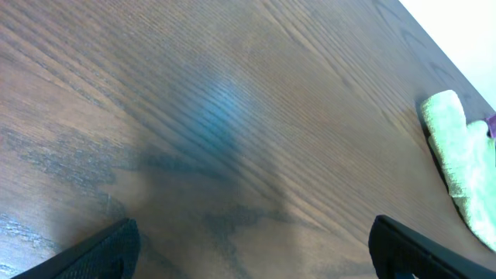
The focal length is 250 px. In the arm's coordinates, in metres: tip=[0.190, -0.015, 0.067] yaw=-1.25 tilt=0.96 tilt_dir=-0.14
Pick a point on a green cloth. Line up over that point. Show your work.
Green cloth: pixel (462, 144)
Going straight down, the gripper lands at: (180, 231)
Gap right in the picture ~ 0.389 m
Gap up in the picture ~ 0.127 m
Picture right, in the arm's axes = (cos(yaw), sin(yaw)) = (cos(-1.25), sin(-1.25)) = (0.315, -0.949)
Picture up, in the arm's axes = (-sin(yaw), cos(yaw)) = (0.949, 0.315)
Move = gap right * picture right + gap up * picture up = 0.389 * (0.315, -0.949) + 0.127 * (0.949, 0.315) = (0.243, -0.329) m
Goal = tip + move = (0.190, -0.015) + (0.243, -0.329) = (0.433, -0.344) m
Distance to move = sqrt(0.243**2 + (-0.329)**2) = 0.409 m
Already lined up (within 0.02 m)? 0.409 >= 0.02, so no
